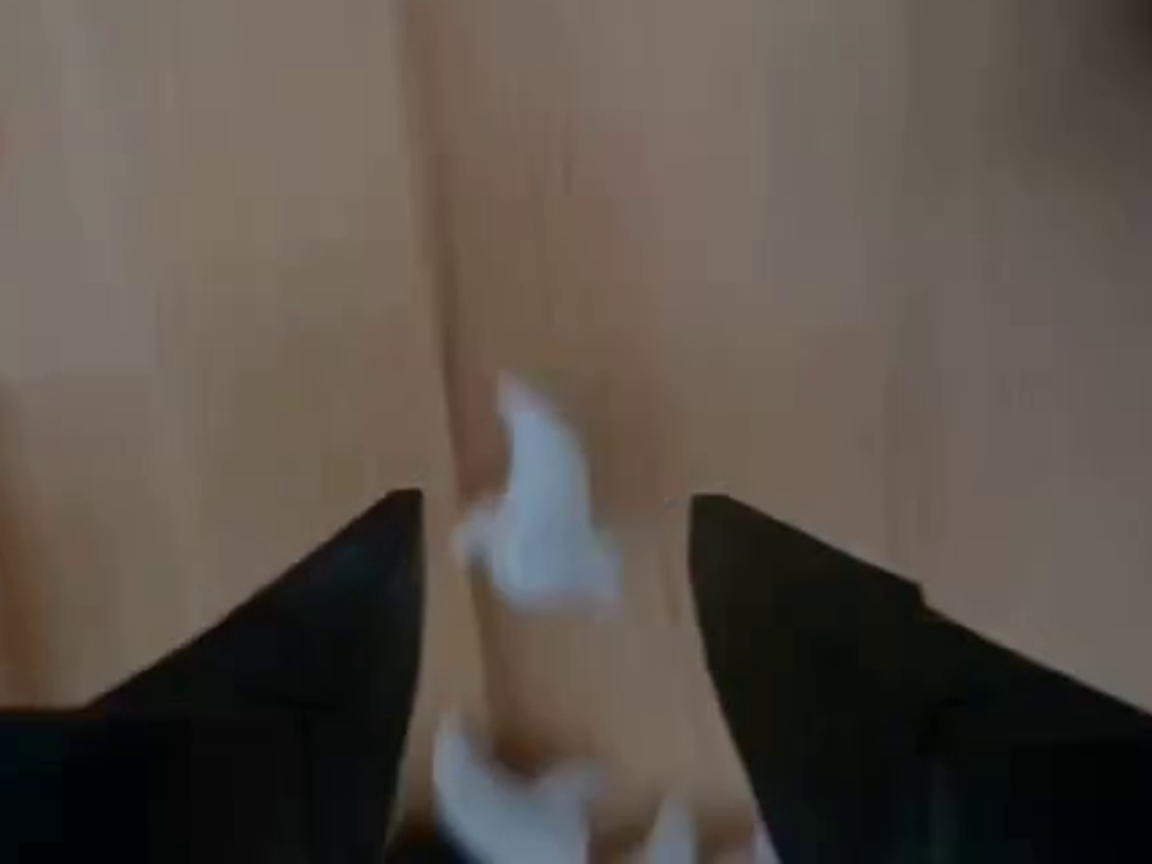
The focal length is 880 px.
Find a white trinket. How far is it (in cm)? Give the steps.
Position in the image: (534, 528)
Edge pixels: (536, 394), (536, 609)
Span in pixels = 609 − 394 = 215 px
Real span ≈ 3.5 cm
Depth = focal length × real span ÷ span in pixels = 880 × 3.5 ÷ 215 = 14.3 cm
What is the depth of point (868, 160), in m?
0.129
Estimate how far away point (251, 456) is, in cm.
13.8
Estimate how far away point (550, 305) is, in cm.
13.3
